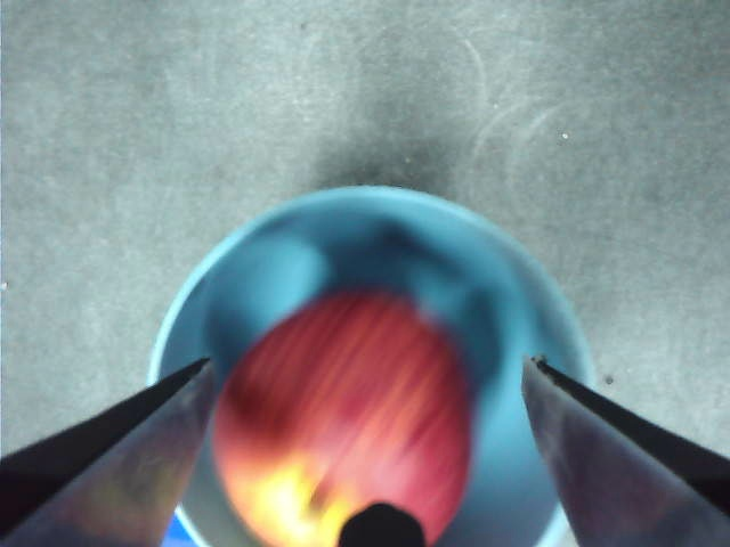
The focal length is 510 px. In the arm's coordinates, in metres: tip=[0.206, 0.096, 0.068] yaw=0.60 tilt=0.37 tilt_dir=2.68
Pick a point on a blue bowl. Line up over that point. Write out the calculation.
Blue bowl: pixel (519, 307)
Spot straight below the gripper: (373, 371)
Gap right in the picture ≈ 0.039 m
Gap up in the picture ≈ 0.015 m
Picture right, in the arm's axes = (cos(yaw), sin(yaw)) = (cos(0.60), sin(0.60)) = (0.825, 0.565)
Picture up, in the arm's axes = (-sin(yaw), cos(yaw)) = (-0.565, 0.825)
Move = gap right × picture right + gap up × picture up = 0.039 × (0.825, 0.565) + 0.015 × (-0.565, 0.825) = (0.024, 0.034) m
Goal = tip + move = (0.206, 0.096) + (0.024, 0.034) = (0.230, 0.130) m
Distance to move = √(0.024² + 0.034²) = 0.042 m
Lined up before the move (within 0.02 m)? 0.042 ≥ 0.02, so no
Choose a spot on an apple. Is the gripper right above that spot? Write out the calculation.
Apple: pixel (341, 417)
Spot straight below the gripper: (373, 371)
Gap right in the picture ≈ -0.007 m
Gap up in the picture ≈ -0.011 m
Picture right, in the arm's axes = (cos(yaw), sin(yaw)) = (cos(0.60), sin(0.60)) = (0.825, 0.565)
Picture up, in the arm's axes = (-sin(yaw), cos(yaw)) = (-0.565, 0.825)
Move = gap right × picture right + gap up × picture up = -0.007 × (0.825, 0.565) + (-0.011) × (-0.565, 0.825) = (0.000, -0.013) m
Goal = tip + move = (0.206, 0.096) + (0.000, -0.013) = (0.206, 0.083) m
Distance to move = √(0.000² + (-0.013)²) = 0.013 m
Lined up (within 0.02 m)? 0.013 < 0.02, so yes
